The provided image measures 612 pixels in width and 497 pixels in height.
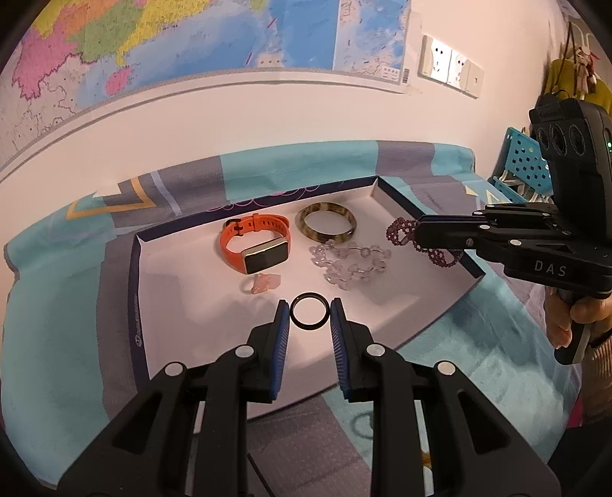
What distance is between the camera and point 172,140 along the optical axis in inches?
9.27

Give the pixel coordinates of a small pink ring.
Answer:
(260, 285)

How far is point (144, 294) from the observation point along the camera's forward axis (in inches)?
6.42

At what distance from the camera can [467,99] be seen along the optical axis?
38.1cm

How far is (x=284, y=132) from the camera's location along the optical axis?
11.75 inches

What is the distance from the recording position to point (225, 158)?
27.4 centimetres

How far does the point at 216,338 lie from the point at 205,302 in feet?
0.11

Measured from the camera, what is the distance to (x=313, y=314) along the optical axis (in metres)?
0.15

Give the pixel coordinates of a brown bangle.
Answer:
[327,227]

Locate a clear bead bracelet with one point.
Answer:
[350,263]

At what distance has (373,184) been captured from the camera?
298mm

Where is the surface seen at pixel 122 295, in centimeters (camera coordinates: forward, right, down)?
(16.7, -17.4, 4.6)

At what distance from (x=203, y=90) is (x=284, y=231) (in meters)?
0.20

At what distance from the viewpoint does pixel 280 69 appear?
0.23 meters

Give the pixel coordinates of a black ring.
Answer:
(309,313)

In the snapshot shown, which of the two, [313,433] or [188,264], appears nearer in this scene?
[313,433]

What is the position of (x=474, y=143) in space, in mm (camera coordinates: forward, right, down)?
(506, 483, -298)

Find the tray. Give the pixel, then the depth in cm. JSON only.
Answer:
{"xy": [137, 267], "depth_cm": 17.0}

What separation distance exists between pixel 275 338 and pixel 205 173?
0.25 m

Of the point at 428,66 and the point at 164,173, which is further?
the point at 428,66

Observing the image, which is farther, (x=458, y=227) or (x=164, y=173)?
(x=164, y=173)

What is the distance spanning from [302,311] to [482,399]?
12.3 centimetres

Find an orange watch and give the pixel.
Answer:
(256,244)
